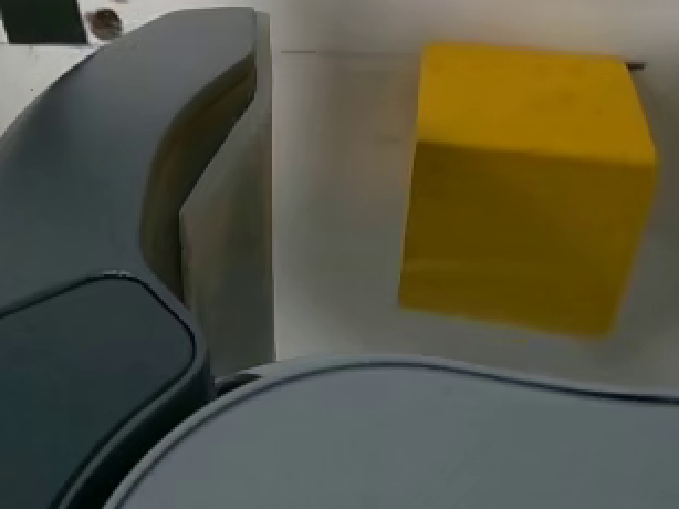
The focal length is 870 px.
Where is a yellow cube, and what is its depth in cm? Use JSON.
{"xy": [534, 158], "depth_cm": 13.9}
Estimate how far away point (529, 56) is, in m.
0.17
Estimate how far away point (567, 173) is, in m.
0.14
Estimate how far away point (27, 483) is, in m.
0.06
